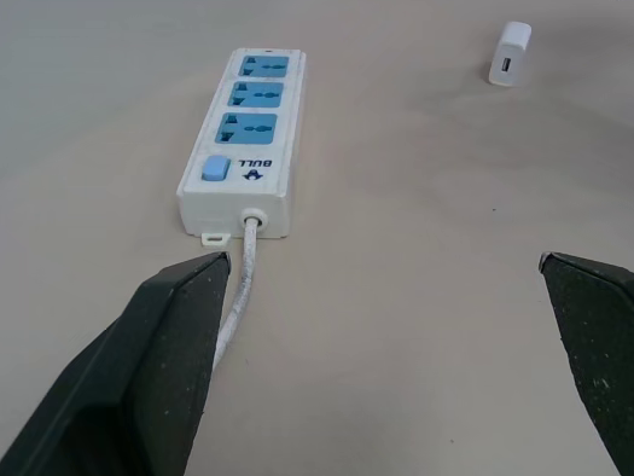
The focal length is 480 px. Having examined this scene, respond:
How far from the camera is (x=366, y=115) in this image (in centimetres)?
35.4

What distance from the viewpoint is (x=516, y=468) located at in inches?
7.02

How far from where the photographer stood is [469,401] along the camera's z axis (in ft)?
0.646

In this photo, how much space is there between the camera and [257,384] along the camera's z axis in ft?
0.664

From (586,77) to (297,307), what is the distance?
346mm

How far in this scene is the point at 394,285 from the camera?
241mm

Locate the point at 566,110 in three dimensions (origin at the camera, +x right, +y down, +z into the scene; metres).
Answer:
(0.197, -0.101, 0.364)

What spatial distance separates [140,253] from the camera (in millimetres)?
256

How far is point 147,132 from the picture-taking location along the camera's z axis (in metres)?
0.335

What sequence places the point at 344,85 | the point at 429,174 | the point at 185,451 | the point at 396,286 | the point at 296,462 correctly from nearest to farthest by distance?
1. the point at 185,451
2. the point at 296,462
3. the point at 396,286
4. the point at 429,174
5. the point at 344,85

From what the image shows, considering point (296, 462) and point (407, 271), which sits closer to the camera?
point (296, 462)

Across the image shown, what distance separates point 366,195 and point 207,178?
9.7cm

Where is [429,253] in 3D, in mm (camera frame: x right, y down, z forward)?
(61, 8, 257)

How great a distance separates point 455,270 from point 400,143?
11.7cm

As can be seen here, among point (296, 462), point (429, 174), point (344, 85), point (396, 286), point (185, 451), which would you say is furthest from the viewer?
point (344, 85)

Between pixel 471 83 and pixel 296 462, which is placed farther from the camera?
pixel 471 83

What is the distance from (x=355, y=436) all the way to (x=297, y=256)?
10.0cm

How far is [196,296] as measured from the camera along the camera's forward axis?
3.29 inches

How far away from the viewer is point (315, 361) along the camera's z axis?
8.28 inches

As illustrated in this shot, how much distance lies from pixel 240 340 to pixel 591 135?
29.3 cm

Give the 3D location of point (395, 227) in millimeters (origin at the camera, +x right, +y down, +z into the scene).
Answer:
(45, -6, 270)

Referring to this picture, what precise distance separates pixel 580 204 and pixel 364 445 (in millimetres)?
204

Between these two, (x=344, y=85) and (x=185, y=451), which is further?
(x=344, y=85)
